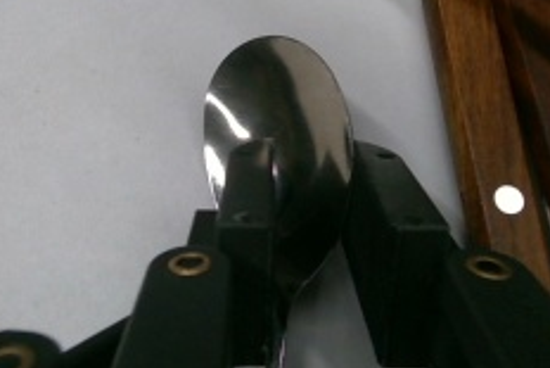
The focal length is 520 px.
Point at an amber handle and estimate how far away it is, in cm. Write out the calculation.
Position in the image: (503, 210)
Endpoints: (452, 150), (519, 133)
Size in the image = √((519 − 452)² + (150 − 133)²) = 69 px
Real size ≈ 1.5 cm
Distance from the camera = focal length × real size / size in the image = 520 × 1.5 / 69 = 11.3 cm
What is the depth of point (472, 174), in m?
0.110
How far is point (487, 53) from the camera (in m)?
0.120
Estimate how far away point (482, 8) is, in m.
0.125
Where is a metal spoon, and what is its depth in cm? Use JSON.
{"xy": [273, 96], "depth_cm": 9.4}
